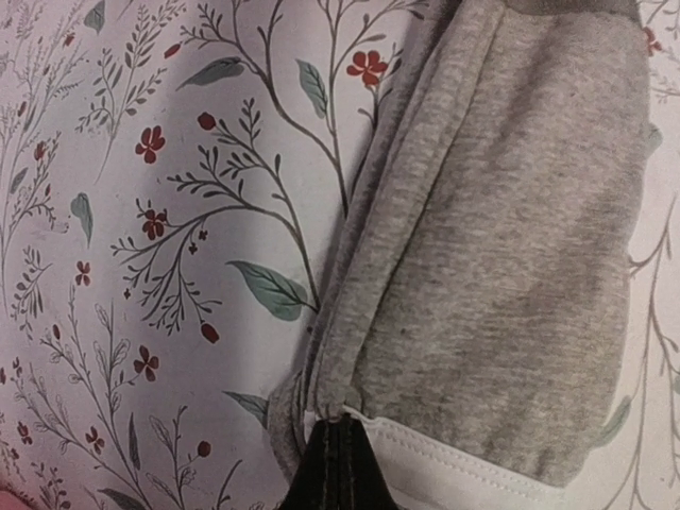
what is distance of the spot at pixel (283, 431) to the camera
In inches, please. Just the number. 4.5
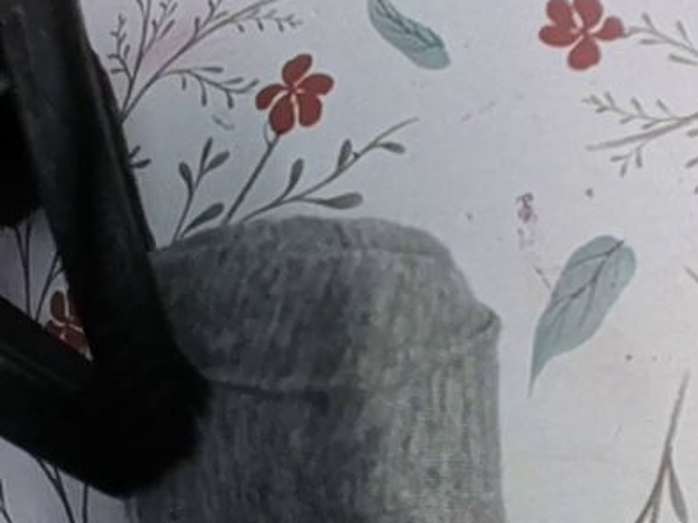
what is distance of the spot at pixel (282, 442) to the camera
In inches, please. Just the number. 3.0
